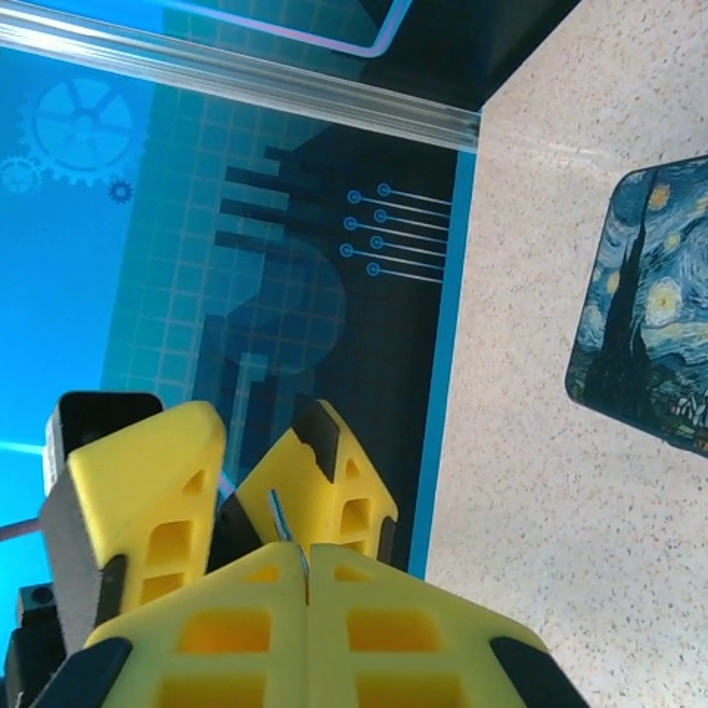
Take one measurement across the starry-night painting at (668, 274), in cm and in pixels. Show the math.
Actual size: about 13.4 cm
Edges: (668, 165), (668, 440)
Size in pixels = 440 - 165 = 275 px
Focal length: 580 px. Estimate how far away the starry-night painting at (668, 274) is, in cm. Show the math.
Depth = focal length * actual size / size in pixels = 580 * 13.4 / 275 = 28.3 cm
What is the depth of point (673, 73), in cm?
39.5
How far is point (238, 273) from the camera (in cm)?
73.5
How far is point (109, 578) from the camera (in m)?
0.119
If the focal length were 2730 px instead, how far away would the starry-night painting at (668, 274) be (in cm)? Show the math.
Depth = focal length * actual size / size in pixels = 2730 * 13.4 / 275 = 133.0 cm
